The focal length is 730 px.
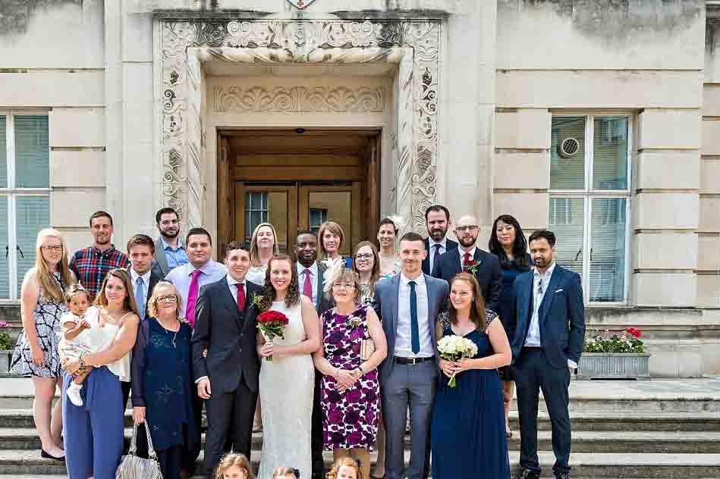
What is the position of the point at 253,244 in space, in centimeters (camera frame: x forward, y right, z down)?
(622, -92, 4)

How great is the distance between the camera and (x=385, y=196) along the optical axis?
33.6 ft

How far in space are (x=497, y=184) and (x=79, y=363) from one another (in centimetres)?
638

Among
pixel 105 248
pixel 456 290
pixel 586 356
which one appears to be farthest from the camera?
pixel 586 356

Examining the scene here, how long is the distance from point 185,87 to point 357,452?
5452mm

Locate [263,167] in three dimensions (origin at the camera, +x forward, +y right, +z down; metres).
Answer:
(11.94, -1.60, -1.19)

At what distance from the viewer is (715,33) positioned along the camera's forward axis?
10512 millimetres

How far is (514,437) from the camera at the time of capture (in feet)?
23.3

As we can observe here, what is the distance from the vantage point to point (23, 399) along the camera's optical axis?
7.62 m

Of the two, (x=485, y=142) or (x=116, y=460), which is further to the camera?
(x=485, y=142)

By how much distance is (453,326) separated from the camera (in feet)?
18.8

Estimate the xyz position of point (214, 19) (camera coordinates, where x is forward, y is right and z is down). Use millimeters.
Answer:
(9105, -1849, -2778)

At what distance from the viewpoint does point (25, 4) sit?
941 cm

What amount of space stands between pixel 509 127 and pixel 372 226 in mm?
2485

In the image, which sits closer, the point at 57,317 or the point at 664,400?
the point at 57,317

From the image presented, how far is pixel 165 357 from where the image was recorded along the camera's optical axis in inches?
225

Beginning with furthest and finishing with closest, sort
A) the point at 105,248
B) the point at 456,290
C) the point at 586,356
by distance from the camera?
the point at 586,356
the point at 105,248
the point at 456,290

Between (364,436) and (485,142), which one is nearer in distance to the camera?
(364,436)

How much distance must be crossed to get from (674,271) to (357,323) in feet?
20.8

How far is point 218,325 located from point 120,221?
4476 mm

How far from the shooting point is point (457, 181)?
9.48 m

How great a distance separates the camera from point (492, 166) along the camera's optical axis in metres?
9.78

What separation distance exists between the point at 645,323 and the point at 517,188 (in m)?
2.50
